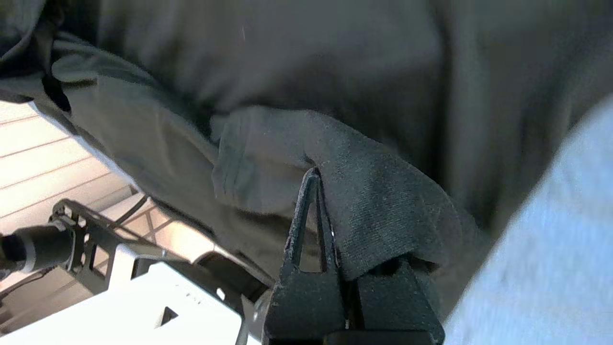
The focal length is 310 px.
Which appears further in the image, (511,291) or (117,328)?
(117,328)

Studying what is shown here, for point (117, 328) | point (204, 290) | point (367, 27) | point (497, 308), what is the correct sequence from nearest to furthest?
point (367, 27)
point (497, 308)
point (117, 328)
point (204, 290)

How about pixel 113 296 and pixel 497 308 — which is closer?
pixel 497 308

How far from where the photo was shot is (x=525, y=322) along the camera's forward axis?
0.17m

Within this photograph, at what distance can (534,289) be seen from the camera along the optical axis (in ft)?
0.53

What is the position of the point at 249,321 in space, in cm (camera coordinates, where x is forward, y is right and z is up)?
(48.1, -8.4, -22.6)

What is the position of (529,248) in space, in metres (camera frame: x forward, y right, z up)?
(0.156, 0.117, -0.037)

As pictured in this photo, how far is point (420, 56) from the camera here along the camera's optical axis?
0.14m

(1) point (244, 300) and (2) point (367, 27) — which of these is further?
(1) point (244, 300)

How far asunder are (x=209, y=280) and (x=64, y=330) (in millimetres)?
201

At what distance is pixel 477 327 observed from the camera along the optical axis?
18.9cm

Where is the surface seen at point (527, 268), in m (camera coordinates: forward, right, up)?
(0.160, 0.119, -0.048)

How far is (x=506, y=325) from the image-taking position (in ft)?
0.58

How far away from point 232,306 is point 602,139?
1.620 ft

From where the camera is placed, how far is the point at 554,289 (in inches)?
6.15

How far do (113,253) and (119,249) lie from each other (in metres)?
0.02

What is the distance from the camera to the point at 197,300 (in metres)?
0.49

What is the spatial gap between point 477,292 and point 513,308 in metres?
0.02

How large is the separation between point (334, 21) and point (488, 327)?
195 millimetres

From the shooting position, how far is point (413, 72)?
13.8 centimetres

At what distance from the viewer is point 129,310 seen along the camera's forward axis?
1.445 feet

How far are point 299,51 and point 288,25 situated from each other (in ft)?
0.05

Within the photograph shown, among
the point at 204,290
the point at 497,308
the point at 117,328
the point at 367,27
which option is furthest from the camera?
the point at 204,290
